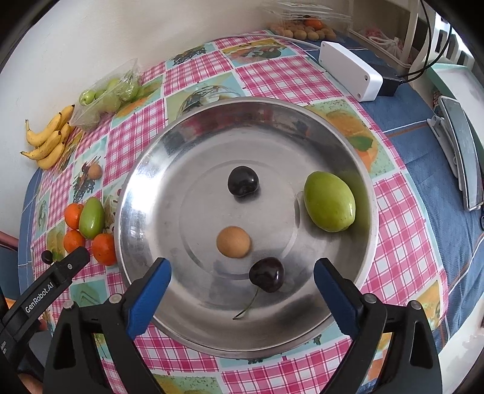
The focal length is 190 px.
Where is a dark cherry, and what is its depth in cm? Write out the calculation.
Location: (243, 181)
Edge pixels: (227, 187), (257, 176)
Size in the image = sqrt((257 - 227)**2 + (187 - 176)**2) = 32 px
True size ~ 2.8 cm
Depth = focal length * true size / size in the image = 190 * 2.8 / 32 = 16.6 cm
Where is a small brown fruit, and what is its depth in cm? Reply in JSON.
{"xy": [233, 242], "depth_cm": 14.1}
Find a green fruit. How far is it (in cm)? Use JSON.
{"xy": [329, 202], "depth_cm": 12.3}
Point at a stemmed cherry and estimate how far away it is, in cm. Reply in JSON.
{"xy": [267, 274], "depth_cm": 13.1}
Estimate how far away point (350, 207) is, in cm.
11.8
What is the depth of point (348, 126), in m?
0.175
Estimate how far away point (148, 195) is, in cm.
18.3
